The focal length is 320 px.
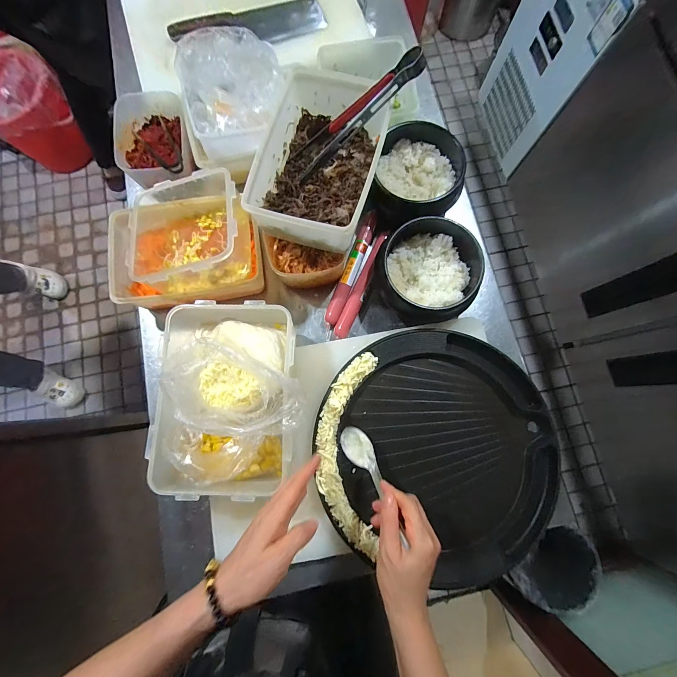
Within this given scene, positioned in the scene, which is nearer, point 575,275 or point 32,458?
point 32,458

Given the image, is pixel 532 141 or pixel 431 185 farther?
pixel 532 141

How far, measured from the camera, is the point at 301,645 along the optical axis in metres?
0.373

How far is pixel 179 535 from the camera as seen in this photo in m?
0.459

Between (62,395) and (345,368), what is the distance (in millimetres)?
1279

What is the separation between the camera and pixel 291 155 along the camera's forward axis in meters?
0.468

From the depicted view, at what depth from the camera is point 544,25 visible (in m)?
0.910

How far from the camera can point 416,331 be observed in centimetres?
47.9

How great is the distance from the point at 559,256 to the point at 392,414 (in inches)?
46.52

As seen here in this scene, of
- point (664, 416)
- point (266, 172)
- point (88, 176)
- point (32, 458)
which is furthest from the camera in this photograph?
point (88, 176)

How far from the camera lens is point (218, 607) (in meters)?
0.265

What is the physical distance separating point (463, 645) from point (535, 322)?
1.165 meters

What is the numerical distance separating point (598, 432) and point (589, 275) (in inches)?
23.12

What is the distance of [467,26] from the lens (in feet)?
4.825

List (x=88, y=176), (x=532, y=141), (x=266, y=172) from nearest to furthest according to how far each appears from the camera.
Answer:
(x=266, y=172), (x=532, y=141), (x=88, y=176)

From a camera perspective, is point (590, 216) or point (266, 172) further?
point (590, 216)

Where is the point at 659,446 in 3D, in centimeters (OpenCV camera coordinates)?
(91.8, 30.8, 90.0)

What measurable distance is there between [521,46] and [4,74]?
5.719 feet

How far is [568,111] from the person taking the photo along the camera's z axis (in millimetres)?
1082

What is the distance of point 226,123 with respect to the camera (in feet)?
1.504

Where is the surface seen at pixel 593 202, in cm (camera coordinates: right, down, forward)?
(90.6, -48.4, 112.2)

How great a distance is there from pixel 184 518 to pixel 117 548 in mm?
758

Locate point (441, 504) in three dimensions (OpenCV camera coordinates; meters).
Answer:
(0.143, 0.230, 0.436)
